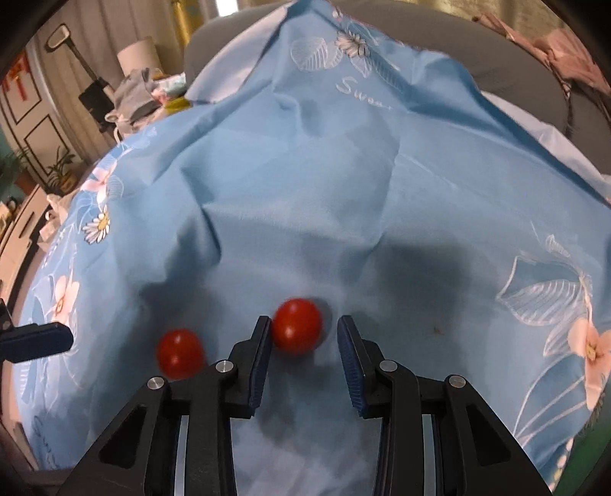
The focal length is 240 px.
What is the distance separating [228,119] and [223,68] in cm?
16.8

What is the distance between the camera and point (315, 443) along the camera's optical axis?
94mm

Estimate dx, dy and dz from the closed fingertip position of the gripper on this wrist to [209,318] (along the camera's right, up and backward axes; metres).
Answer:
(-0.059, 0.001, -0.004)

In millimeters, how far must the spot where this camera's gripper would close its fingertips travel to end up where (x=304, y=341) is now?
21

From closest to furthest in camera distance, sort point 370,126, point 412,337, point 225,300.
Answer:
point 412,337 < point 225,300 < point 370,126

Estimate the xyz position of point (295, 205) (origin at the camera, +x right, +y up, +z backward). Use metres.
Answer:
(-0.005, 0.032, -0.129)

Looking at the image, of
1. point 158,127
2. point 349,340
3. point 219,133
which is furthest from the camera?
point 158,127

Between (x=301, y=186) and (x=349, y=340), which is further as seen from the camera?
(x=301, y=186)

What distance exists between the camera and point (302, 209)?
127mm

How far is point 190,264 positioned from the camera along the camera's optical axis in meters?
0.135

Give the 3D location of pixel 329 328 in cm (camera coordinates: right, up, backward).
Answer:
(1.4, -3.7, -12.5)

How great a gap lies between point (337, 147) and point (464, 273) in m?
0.119

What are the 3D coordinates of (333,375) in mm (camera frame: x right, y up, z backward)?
(15, -60, -112)

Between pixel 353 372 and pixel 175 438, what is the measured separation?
0.070 m

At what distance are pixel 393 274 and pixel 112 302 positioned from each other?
201 millimetres

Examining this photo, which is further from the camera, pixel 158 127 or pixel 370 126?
pixel 158 127

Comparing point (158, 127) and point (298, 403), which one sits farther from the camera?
point (158, 127)

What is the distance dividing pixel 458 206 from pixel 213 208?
6.89 inches

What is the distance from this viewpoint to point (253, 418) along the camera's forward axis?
10.3 cm

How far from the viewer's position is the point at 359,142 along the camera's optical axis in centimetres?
16.4

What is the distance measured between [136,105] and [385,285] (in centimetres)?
60.4

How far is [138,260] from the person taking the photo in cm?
12.6

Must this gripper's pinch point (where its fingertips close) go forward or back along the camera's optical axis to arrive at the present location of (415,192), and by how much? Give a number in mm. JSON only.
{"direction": "forward", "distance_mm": 24}

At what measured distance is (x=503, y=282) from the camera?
0.319 feet

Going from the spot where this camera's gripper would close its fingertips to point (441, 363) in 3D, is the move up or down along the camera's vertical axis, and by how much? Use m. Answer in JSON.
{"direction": "down", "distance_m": 0.020}

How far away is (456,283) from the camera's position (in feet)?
0.360

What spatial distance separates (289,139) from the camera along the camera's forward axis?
0.212 m
